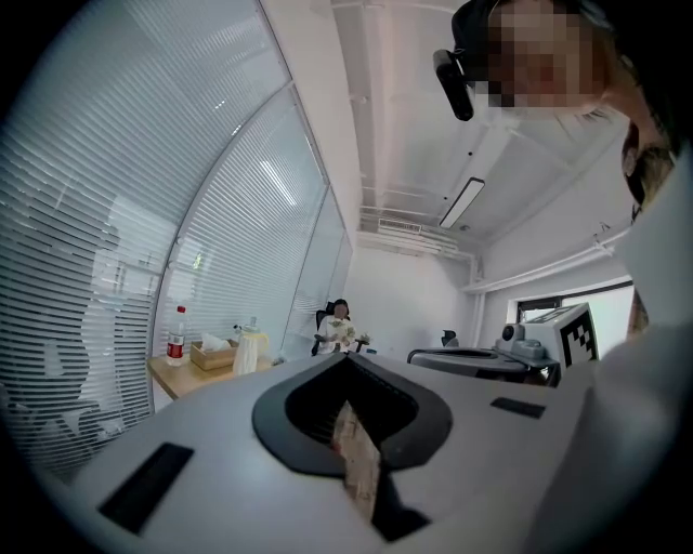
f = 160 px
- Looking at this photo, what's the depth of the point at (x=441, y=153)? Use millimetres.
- Close to 1910 millimetres.
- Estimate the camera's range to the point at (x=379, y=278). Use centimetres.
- About 390.4 centimetres.
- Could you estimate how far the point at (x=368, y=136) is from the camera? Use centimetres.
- The camera is 205.0 centimetres from the point at (x=368, y=136).
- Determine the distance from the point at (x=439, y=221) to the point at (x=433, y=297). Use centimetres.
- Looks like 177.3 centimetres.
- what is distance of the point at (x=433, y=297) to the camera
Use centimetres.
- The depth is 357.6 centimetres.
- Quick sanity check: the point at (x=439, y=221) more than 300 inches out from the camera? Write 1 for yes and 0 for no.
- 0
